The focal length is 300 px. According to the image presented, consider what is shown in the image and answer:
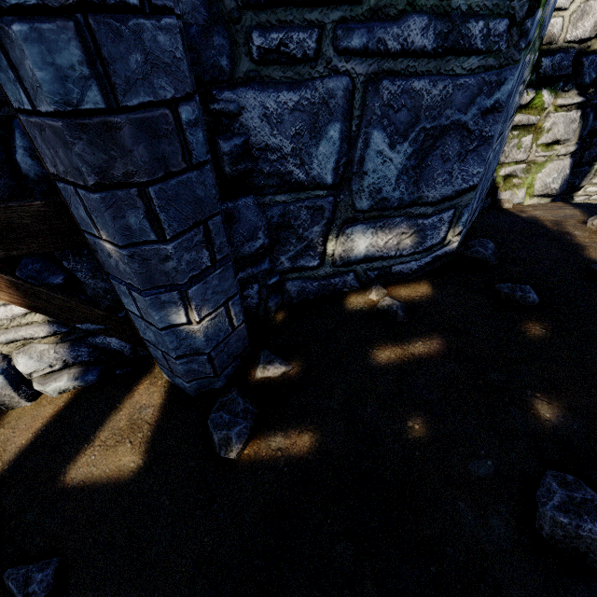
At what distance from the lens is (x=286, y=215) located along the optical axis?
6.50 feet

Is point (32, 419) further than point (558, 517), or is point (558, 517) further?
point (32, 419)

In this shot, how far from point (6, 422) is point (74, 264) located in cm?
144

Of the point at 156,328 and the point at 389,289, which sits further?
the point at 389,289

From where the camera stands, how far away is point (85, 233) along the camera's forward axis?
1.44 meters

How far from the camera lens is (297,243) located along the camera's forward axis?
84.0 inches

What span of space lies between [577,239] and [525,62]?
1.72 metres

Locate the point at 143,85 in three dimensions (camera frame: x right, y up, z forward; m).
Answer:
(-0.54, 0.74, 1.03)

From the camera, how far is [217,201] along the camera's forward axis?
1.62 m

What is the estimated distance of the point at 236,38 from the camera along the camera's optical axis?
139 centimetres

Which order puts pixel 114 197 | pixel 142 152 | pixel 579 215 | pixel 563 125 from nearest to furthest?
pixel 142 152 → pixel 114 197 → pixel 579 215 → pixel 563 125

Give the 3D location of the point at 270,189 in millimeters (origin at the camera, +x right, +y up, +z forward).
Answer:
(-177, 676, 1857)

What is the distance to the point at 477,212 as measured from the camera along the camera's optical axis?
3.71m

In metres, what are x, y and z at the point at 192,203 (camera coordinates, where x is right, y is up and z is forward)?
(-0.48, 0.43, 1.36)

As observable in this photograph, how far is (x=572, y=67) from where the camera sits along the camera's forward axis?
12.5 ft

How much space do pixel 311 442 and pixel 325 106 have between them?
185cm

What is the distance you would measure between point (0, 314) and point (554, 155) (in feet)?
21.1

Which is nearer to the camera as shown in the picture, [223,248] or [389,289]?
[223,248]

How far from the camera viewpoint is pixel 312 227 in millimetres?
2074

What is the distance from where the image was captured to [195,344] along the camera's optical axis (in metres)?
1.75

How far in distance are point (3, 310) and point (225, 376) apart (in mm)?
1434

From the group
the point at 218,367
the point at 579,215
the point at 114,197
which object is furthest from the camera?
the point at 579,215

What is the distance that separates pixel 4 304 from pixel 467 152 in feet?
10.5
